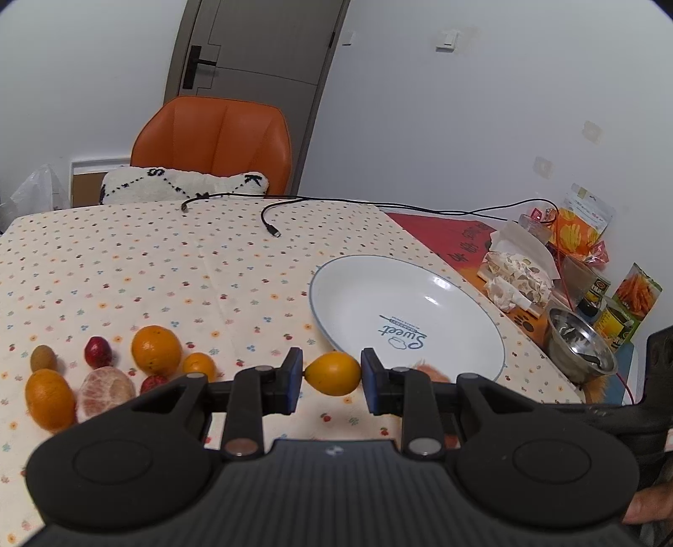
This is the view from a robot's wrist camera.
Can you tell how far the surface at (376, 403) is from the camera (inches)?

Around 4.1 inches.

How far away does the surface at (270, 160) sit from the point where this was shot (inches)?

Somewhere near 32.2 inches.

How far back from the lens is the surface at (315, 29) (inches)?

53.2 inches from the camera.

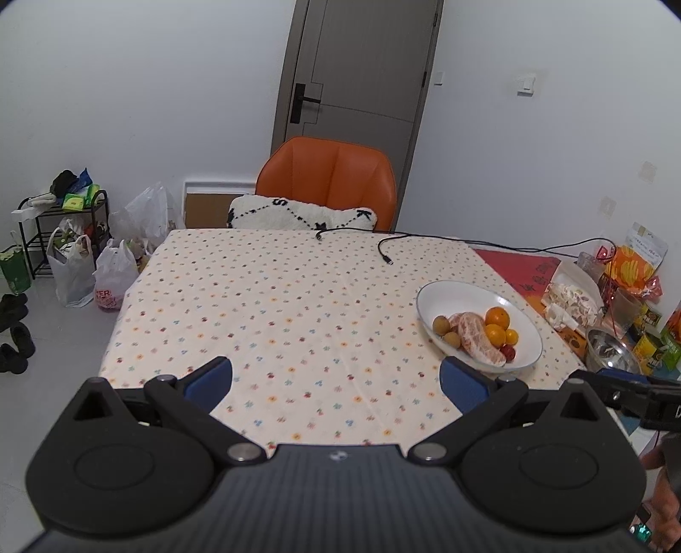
Can you tell how far the surface at (375, 312) is from the camera (inches)?

Around 18.3 inches.

How far away does the surface at (157, 149) sit from the point where this was shot (inches)?

Somewhere near 57.7 inches.

How far back from the lens is the surface at (573, 310) (inches)?

20.5 inches from the camera.

